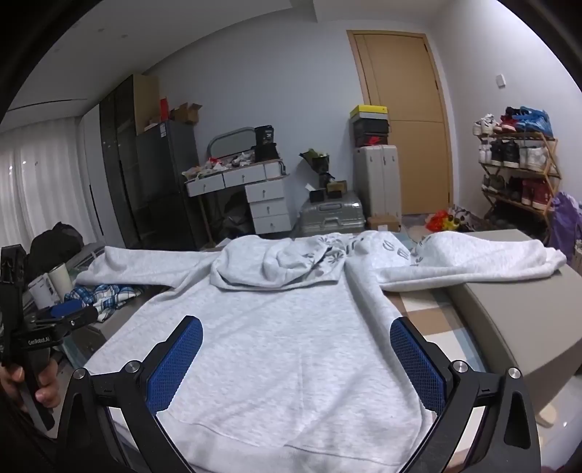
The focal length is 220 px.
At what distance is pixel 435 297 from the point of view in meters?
0.332

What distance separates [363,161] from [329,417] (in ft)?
5.758

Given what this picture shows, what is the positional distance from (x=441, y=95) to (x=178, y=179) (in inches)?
106.86

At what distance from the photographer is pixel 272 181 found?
5.719 ft

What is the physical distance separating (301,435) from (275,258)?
1.139 ft

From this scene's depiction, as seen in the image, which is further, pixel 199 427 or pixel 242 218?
pixel 242 218

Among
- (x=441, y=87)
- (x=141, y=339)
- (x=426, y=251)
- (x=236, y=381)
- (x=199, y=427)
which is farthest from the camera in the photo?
(x=441, y=87)

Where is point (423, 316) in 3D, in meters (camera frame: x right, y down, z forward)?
(0.194, 0.098, 0.297)

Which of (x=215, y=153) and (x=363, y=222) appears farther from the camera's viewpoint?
(x=215, y=153)

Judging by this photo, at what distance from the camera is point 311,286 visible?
0.420 metres

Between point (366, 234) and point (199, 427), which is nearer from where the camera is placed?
point (199, 427)

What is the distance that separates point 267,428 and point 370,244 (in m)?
0.397

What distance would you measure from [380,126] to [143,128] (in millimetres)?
2326

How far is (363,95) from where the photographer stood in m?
1.682

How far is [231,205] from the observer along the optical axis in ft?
7.161

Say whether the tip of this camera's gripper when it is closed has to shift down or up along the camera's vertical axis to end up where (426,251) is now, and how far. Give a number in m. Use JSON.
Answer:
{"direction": "up", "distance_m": 0.039}

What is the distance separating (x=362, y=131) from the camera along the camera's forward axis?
158.1cm

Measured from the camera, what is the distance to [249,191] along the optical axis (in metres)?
1.795

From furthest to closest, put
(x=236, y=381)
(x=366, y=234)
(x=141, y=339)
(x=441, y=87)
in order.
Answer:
(x=441, y=87) > (x=366, y=234) > (x=141, y=339) > (x=236, y=381)

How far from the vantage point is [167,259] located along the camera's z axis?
0.543 m

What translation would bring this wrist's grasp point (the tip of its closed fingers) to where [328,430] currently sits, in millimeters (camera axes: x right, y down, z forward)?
(28, 128, 30)

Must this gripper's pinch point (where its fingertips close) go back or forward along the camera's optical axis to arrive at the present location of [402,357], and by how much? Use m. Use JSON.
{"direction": "back", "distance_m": 0.040}

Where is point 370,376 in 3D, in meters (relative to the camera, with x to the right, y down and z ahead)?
(0.081, 0.138, 0.215)

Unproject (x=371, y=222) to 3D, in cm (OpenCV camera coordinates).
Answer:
(53.8, -21.3, 156.4)

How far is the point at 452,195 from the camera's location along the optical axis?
1874 mm

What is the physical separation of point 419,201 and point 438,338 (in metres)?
2.120

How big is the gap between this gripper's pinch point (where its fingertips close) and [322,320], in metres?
0.211
